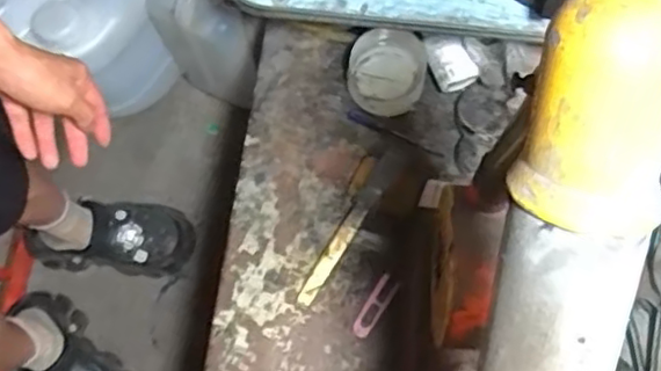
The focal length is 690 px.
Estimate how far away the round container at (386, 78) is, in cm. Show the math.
Edge pixels: (387, 28), (387, 118)
Real size ≈ 10.2 cm
Apparent size = 118 - 28 = 90 px
Distance from the camera = focal length · real size / apparent size = 690 · 10.2 / 90 = 78.2 cm
